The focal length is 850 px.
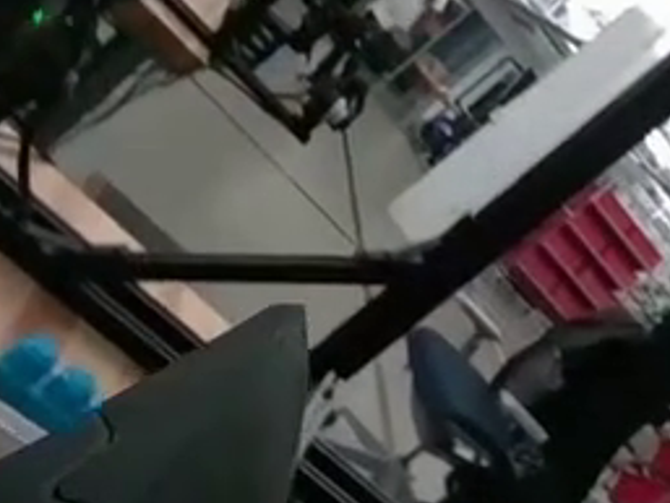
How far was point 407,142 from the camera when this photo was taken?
5404mm

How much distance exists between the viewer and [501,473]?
86.5 cm

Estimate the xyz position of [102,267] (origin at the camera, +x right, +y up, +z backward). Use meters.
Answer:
(-0.187, -0.012, -0.733)

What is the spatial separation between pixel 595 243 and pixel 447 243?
4701mm

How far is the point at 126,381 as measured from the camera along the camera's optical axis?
734 millimetres

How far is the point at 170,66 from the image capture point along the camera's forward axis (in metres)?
1.670

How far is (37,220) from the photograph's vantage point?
0.747 meters

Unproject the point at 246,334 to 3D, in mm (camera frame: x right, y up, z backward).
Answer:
(-9, -9, -97)

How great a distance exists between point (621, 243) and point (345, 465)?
4.663m

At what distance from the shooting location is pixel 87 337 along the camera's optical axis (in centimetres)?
73.2

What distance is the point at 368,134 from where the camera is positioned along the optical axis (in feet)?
17.668

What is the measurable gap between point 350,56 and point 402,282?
127.3 centimetres

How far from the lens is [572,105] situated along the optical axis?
4.986 m

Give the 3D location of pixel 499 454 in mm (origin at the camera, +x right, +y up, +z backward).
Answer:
(172, -210, -872)

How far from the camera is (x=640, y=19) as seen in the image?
192.09 inches

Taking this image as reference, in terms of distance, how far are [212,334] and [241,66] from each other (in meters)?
1.107
